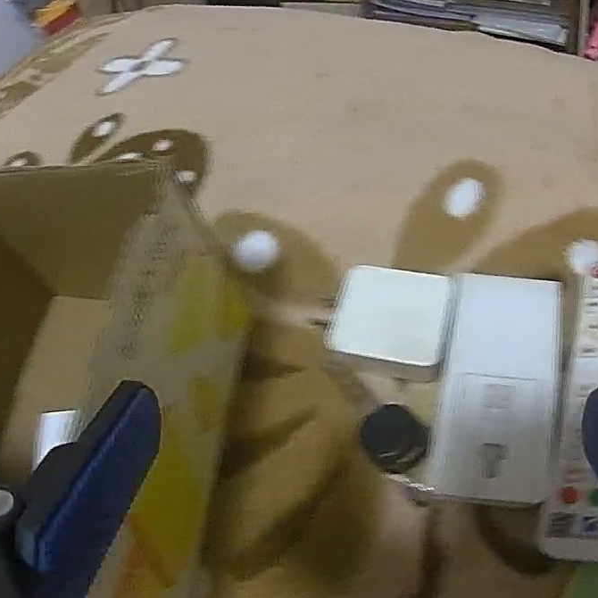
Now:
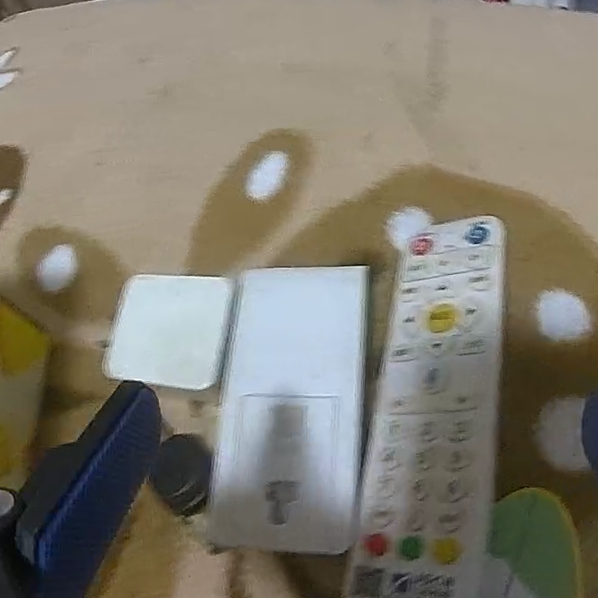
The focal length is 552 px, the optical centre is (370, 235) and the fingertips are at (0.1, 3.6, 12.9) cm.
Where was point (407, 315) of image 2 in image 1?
[591, 323]
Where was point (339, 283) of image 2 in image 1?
[539, 292]
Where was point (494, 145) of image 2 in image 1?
out of view
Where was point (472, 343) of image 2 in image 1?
out of view
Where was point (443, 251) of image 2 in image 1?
out of view
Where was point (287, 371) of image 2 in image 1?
[499, 357]
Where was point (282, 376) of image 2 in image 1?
[494, 360]
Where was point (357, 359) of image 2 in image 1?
[555, 352]
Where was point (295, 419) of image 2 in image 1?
[504, 395]
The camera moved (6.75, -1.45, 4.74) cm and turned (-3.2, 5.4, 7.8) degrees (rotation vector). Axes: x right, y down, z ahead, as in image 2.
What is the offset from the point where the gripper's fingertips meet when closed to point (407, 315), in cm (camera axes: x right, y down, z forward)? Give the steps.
In image 1: (591, 323)
Lens distortion: too large to triangulate
Estimated depth ~ 19.5 cm
Right of the camera = (x - centre x) * depth / focal length = (407 - 370) * 19.5 / 552 = 1.3 cm
Down from the camera = (y - centre y) * depth / focal length = (315 - 235) * 19.5 / 552 = 2.8 cm
From the fingertips = (right, down, depth) - fingertips = (1.3, 2.8, 19.5) - (0.1, 3.6, 12.9) = (1.2, -0.8, 6.6) cm
Between the fingers? no
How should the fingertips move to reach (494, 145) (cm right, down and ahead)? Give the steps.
In image 1: out of view, so can't triangulate
Estimated depth ~ 24.9 cm
Right of the camera ~ 5.7 cm
Down from the camera ~ -4.2 cm
From the fingertips = (right, down, depth) - fingertips = (5.7, -4.2, 24.9) - (0.1, 3.6, 12.9) = (5.6, -7.8, 12.0) cm
Between the fingers? no
